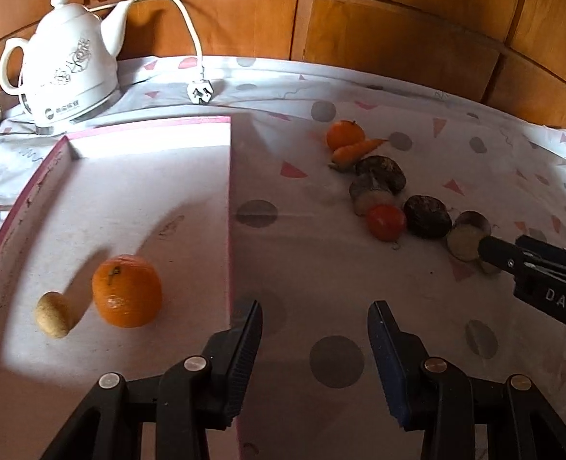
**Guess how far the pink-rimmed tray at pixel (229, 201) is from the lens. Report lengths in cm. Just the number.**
21.9

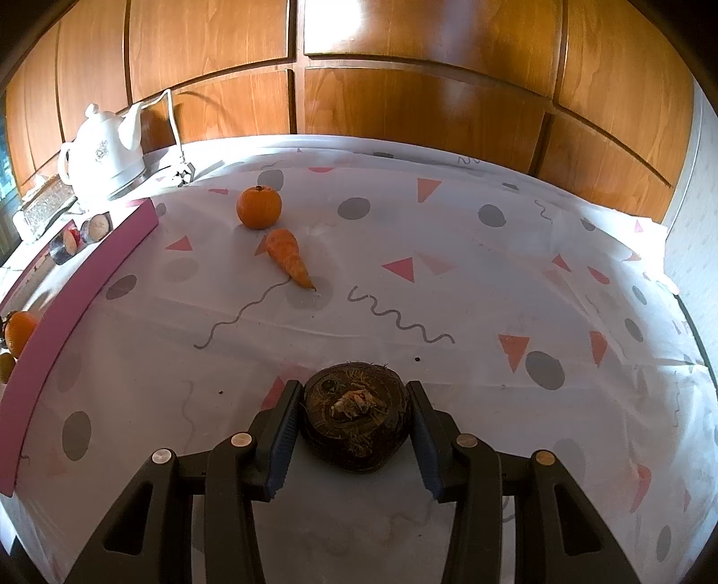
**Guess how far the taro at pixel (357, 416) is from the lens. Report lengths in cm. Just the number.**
9.4

